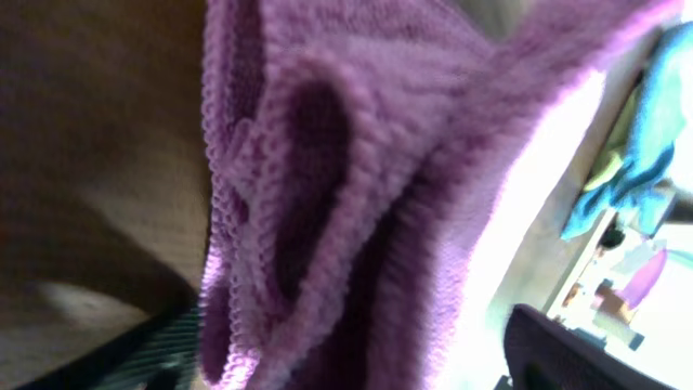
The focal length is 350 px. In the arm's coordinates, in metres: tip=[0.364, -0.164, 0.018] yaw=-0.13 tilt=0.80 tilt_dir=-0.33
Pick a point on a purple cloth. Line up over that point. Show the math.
Purple cloth: pixel (388, 122)
Where the gripper would land: (276, 259)
Gap right in the image ≈ 0.011 m
Gap up in the image ≈ 0.054 m
Image right, in the arm's axes = (cos(yaw), sin(yaw)) = (cos(-0.13), sin(-0.13)) = (0.992, -0.130)
Image up, in the arm's axes = (-sin(yaw), cos(yaw)) = (0.130, 0.992)
Move = gap right × image right + gap up × image up = 0.011 × (0.992, -0.130) + 0.054 × (0.130, 0.992) = (0.018, 0.052) m
New position = tip + move = (0.364, -0.164) + (0.018, 0.052) = (0.382, -0.112) m
Distance to move = √(0.018² + 0.052²) = 0.055 m
Lined up before moving (within 0.02 m)? 0.055 ≥ 0.02, so no
